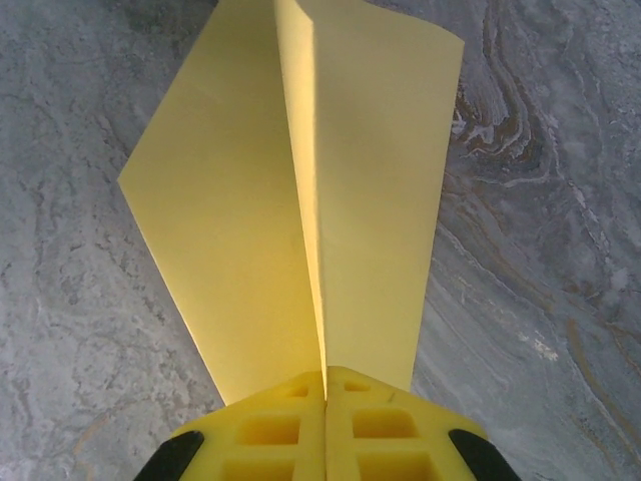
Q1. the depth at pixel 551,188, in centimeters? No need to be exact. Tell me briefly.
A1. I'd estimate 14cm.

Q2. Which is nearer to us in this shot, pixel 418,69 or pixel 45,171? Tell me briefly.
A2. The nearer one is pixel 45,171.

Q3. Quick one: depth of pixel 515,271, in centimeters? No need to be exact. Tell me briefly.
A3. It's 13cm away.

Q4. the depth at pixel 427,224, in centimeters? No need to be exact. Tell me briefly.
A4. Depth: 13cm.

